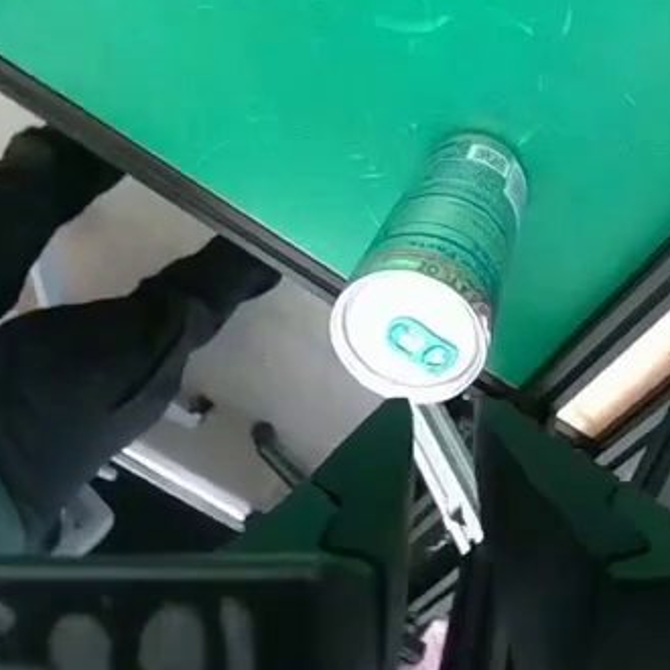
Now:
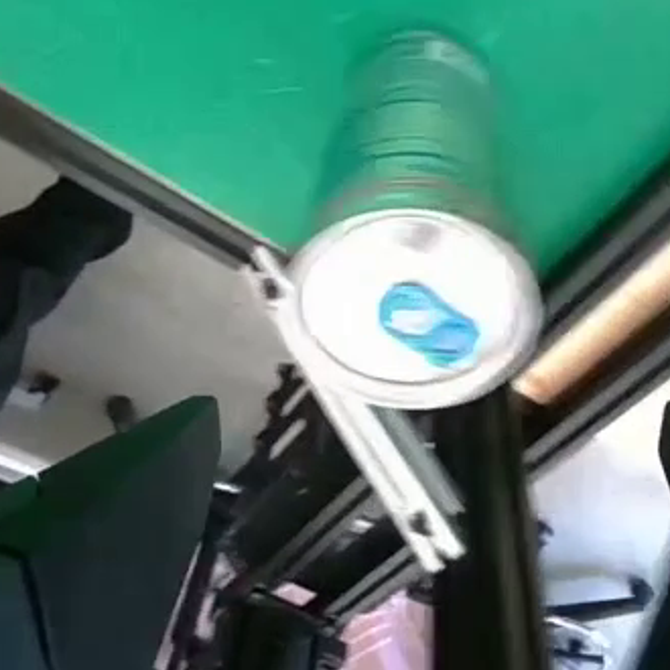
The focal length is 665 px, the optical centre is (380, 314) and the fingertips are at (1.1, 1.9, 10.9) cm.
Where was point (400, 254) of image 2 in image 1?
[400, 299]
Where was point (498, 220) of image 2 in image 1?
[466, 284]
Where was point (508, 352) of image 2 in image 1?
[476, 370]
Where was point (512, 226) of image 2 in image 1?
[485, 289]
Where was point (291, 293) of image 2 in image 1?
[336, 316]
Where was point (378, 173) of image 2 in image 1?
[392, 246]
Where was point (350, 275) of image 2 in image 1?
[371, 308]
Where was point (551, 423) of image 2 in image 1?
[594, 454]
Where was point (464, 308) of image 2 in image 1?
[446, 337]
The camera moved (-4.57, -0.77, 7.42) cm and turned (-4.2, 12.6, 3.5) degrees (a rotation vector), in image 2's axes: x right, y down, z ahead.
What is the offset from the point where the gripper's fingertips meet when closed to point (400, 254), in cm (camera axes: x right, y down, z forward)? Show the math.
Same point in image 1: (400, 299)
Lens distortion: small
Without the rotation = (400, 299) rotated by (4.2, -12.6, -3.5) degrees = (249, 253)
Shift in x = 249 - 400 = -151 px
Pixels from centre = 249 - 380 = -131 px
Depth = (focal length * move right - pixels from centre * move ahead) / shift = (665 * (-4.57) - (-131) * 7.42) / (-151) = (-3039.05 - (-972.02)) / (-151) = -2067.03 / (-151) = 13.7 cm
Right of the camera = (x - centre x) * depth / focal length = (400 - 380) * 13.7 / 665 = 0.4 cm
Down from the camera = (y - centre y) * depth / focal length = (254 - 314) * 13.7 / 665 = -1.2 cm
Offset = (right, down, depth) - fingertips = (0.4, -1.2, 13.7) - (1.1, 1.9, 10.9) = (-0.7, -3.1, 2.8) cm
If I closed now, would that point be between the fingertips? no
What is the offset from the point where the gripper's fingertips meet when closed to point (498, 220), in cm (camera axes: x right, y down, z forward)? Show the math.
Same point in image 1: (466, 284)
Lens distortion: small
Without the rotation = (466, 284) rotated by (4.2, -12.6, -3.5) degrees = (316, 234)
Shift in x = 316 - 498 = -182 px
Pixels from centre = 316 - 380 = -64 px
Depth = (focal length * move right - pixels from centre * move ahead) / shift = (665 * (-4.57) - (-64) * 7.42) / (-182) = (-3039.05 - (-474.88)) / (-182) = -2564.17 / (-182) = 14.1 cm
Right of the camera = (x - centre x) * depth / focal length = (498 - 380) * 14.1 / 665 = 2.5 cm
Down from the camera = (y - centre y) * depth / focal length = (220 - 314) * 14.1 / 665 = -2.0 cm
Offset = (right, down, depth) - fingertips = (2.5, -2.0, 14.1) - (1.1, 1.9, 10.9) = (1.4, -3.9, 3.2) cm
If I closed now, would that point be between the fingertips? no
